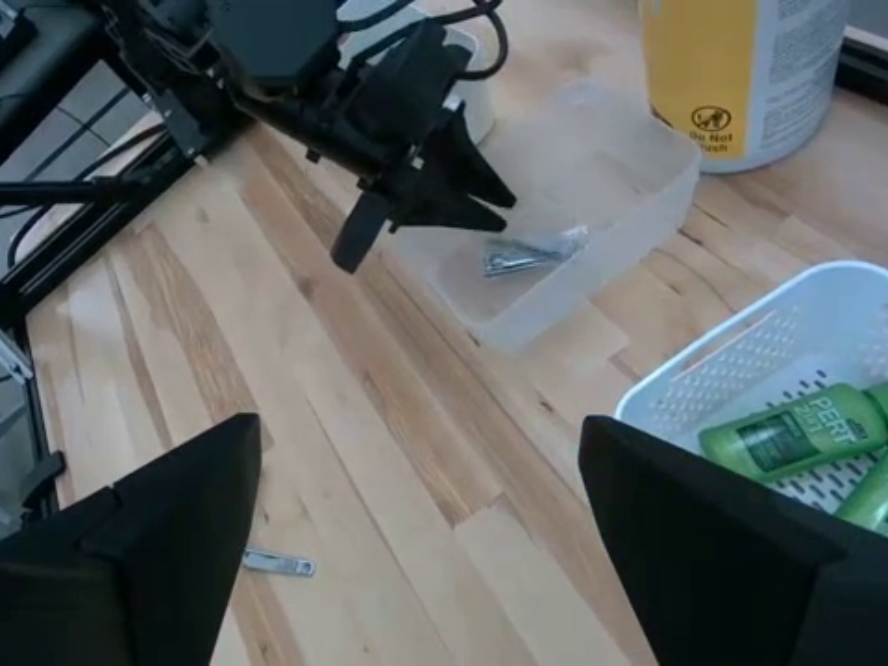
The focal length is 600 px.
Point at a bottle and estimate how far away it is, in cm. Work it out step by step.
Pixel: (835, 424)
Edge pixels: (801, 398), (822, 463)
Apparent size = sqrt((822 - 801)^2 + (463 - 398)^2) = 68 px
Actual size: about 3.4 cm
Distance from the camera = focal length * actual size / apparent size = 600 * 3.4 / 68 = 30.0 cm
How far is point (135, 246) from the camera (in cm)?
72.5
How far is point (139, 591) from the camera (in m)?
0.063
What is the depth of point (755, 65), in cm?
34.3
